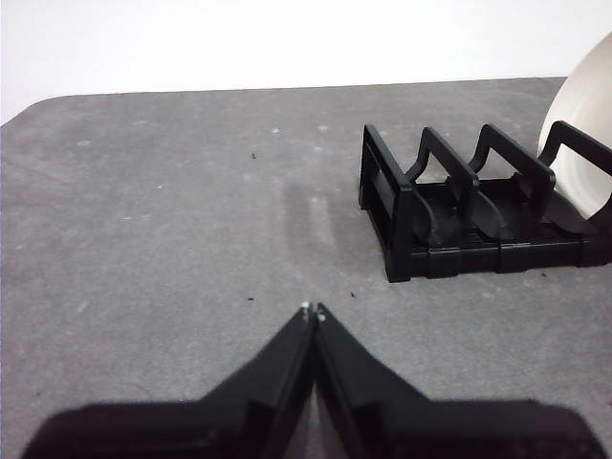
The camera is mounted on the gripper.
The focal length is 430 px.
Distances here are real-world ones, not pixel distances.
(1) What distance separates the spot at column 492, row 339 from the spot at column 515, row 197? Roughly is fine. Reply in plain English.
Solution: It comes to 17 centimetres.
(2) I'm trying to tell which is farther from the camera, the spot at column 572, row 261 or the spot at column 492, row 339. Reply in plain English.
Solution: I'd go with the spot at column 572, row 261.
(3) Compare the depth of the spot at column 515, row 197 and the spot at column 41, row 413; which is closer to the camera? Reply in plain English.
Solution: It's the spot at column 41, row 413.
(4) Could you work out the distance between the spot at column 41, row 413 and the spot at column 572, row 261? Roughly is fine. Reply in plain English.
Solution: Close to 36 centimetres.
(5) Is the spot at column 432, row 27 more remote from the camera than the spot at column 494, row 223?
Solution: yes
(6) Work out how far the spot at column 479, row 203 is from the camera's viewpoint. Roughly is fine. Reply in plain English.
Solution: The depth is 36 centimetres.
